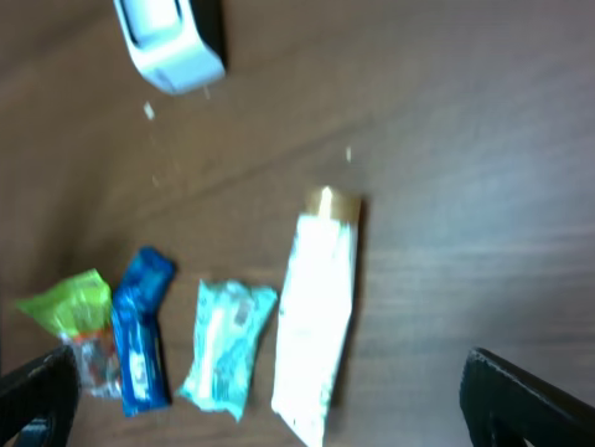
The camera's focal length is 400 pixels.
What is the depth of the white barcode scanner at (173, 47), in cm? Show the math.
Actual size ≈ 10.0 cm
Edge pixels: (128, 47), (223, 47)
Size in the image = 223 − 128 = 95 px
Depth = focal length × actual size ÷ size in the image = 400 × 10.0 ÷ 95 = 42.1 cm
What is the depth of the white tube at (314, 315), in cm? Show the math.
Actual size ≈ 5.8 cm
Edge pixels: (280, 308), (347, 323)
Size in the image = √((347 − 280)² + (323 − 308)²) = 69 px
Depth = focal length × actual size ÷ size in the image = 400 × 5.8 ÷ 69 = 33.6 cm
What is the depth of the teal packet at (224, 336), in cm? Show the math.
Actual size ≈ 12.4 cm
Edge pixels: (203, 410), (240, 285)
Size in the image = √((240 − 203)² + (410 − 285)²) = 130 px
Depth = focal length × actual size ÷ size in the image = 400 × 12.4 ÷ 130 = 38.2 cm
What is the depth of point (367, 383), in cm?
34.1
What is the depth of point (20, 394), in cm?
7.4
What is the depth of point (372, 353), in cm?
34.0
